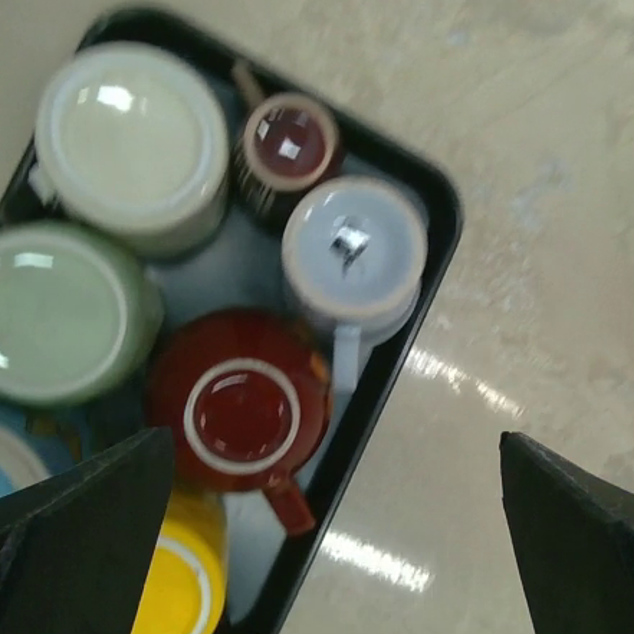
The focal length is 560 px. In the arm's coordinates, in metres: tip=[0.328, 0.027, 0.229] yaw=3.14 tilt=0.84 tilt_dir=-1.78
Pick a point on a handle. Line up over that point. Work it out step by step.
Handle: pixel (345, 367)
Where the gripper would land: (283, 392)
Offset right in the picture ~ 0.036 m
Offset up in the picture ~ 0.011 m
Picture right, in the arm's axes = (cos(yaw), sin(yaw)) = (cos(3.14), sin(3.14)) = (-1.000, 0.002)
Picture up, in the arm's axes = (-sin(yaw), cos(yaw)) = (-0.002, -1.000)
Move = offset right * picture right + offset up * picture up = 0.036 * (-1.000, 0.002) + 0.011 * (-0.002, -1.000) = (-0.036, -0.011) m
Target = tip + move = (0.328, 0.027) + (-0.036, -0.011) = (0.292, 0.016) m
Distance to move = sqrt((-0.036)**2 + (-0.011)**2) = 0.038 m
Already lined up (within 0.02 m)? 0.038 >= 0.02, so no
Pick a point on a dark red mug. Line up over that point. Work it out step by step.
Dark red mug: pixel (239, 387)
Where the gripper would land: (283, 392)
Offset right in the picture ~ -0.021 m
Offset up in the picture ~ 0.003 m
Picture right, in the arm's axes = (cos(yaw), sin(yaw)) = (cos(3.14), sin(3.14)) = (-1.000, 0.002)
Picture up, in the arm's axes = (-sin(yaw), cos(yaw)) = (-0.002, -1.000)
Move = offset right * picture right + offset up * picture up = -0.021 * (-1.000, 0.002) + 0.003 * (-0.002, -1.000) = (0.021, -0.003) m
Target = tip + move = (0.328, 0.027) + (0.021, -0.003) = (0.349, 0.024) m
Distance to move = sqrt(0.021**2 + (-0.003)**2) = 0.021 m
Already lined up (within 0.02 m)? 0.021 >= 0.02, so no
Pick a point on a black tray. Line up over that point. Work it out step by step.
Black tray: pixel (272, 561)
Where the gripper would land: (283, 392)
Offset right in the picture ~ 0.002 m
Offset up in the picture ~ -0.118 m
Picture right, in the arm's axes = (cos(yaw), sin(yaw)) = (cos(3.14), sin(3.14)) = (-1.000, 0.002)
Picture up, in the arm's axes = (-sin(yaw), cos(yaw)) = (-0.002, -1.000)
Move = offset right * picture right + offset up * picture up = 0.002 * (-1.000, 0.002) + (-0.118) * (-0.002, -1.000) = (-0.002, 0.118) m
Target = tip + move = (0.328, 0.027) + (-0.002, 0.118) = (0.326, 0.145) m
Distance to move = sqrt((-0.002)**2 + 0.118**2) = 0.118 m
Already lined up (within 0.02 m)? 0.118 >= 0.02, so no
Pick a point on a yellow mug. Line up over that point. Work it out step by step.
Yellow mug: pixel (181, 603)
Where the gripper would land: (283, 392)
Offset right in the picture ~ -0.048 m
Offset up in the picture ~ -0.100 m
Picture right, in the arm's axes = (cos(yaw), sin(yaw)) = (cos(3.14), sin(3.14)) = (-1.000, 0.002)
Picture up, in the arm's axes = (-sin(yaw), cos(yaw)) = (-0.002, -1.000)
Move = offset right * picture right + offset up * picture up = -0.048 * (-1.000, 0.002) + (-0.100) * (-0.002, -1.000) = (0.048, 0.100) m
Target = tip + move = (0.328, 0.027) + (0.048, 0.100) = (0.376, 0.127) m
Distance to move = sqrt(0.048**2 + 0.100**2) = 0.111 m
Already lined up (within 0.02 m)? 0.111 >= 0.02, so no
